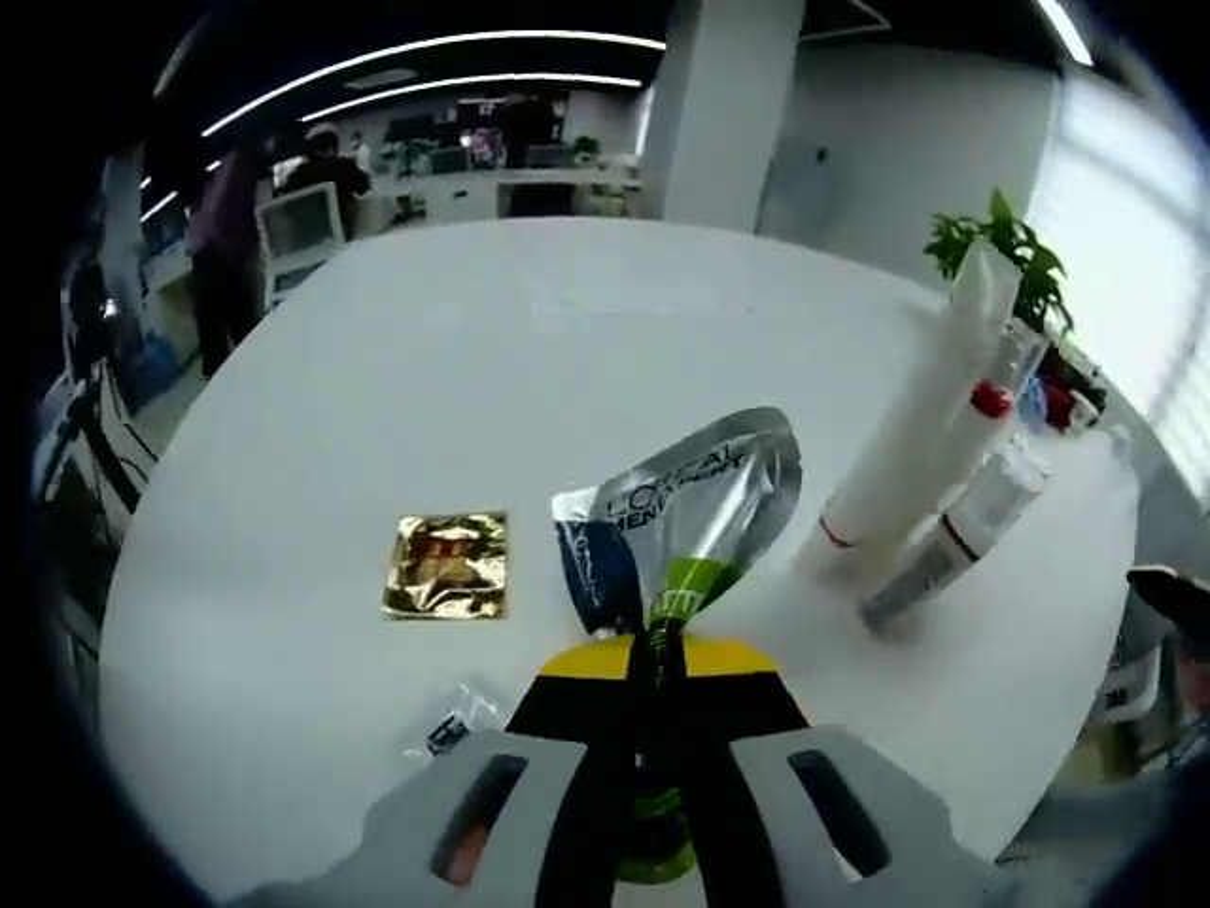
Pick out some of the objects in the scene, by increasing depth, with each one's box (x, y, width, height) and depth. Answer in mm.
- white plastic tube: [819, 240, 202, 310]; 155 mm
- gold foil packet: [382, 513, 125, 107]; 181 mm

